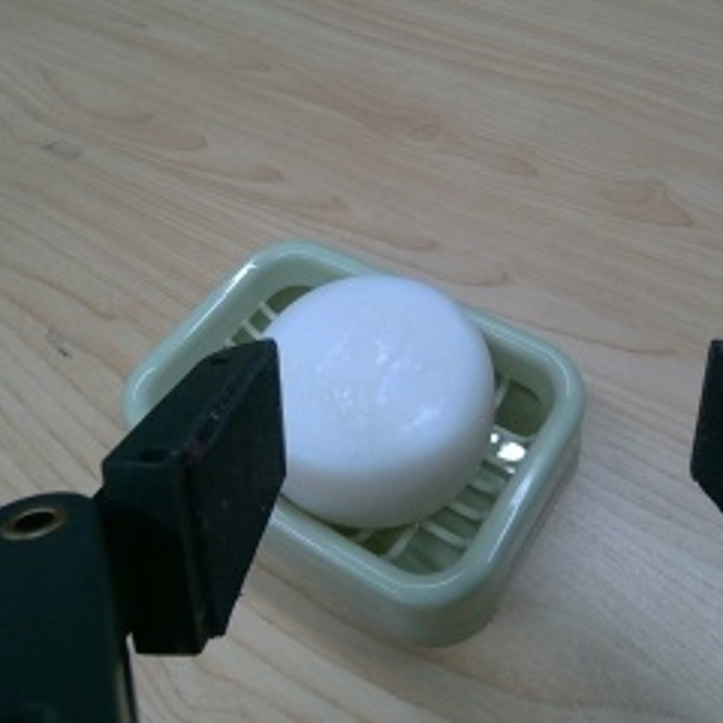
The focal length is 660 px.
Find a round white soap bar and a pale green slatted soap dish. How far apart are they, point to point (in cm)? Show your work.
Round white soap bar: pixel (381, 344), depth ≈ 16.8 cm
Pale green slatted soap dish: pixel (411, 579), depth ≈ 15.3 cm
Difference in the image plane ≈ 5.6 cm
Depth difference = 16.8 - 15.3 = 1.5 cm
Distance = √(difference in the image plane² + depth difference²) = √(5.6² + 1.5²) = 5.8 cm
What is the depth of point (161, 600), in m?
0.070
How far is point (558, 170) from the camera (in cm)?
27.9
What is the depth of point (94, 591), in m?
0.056
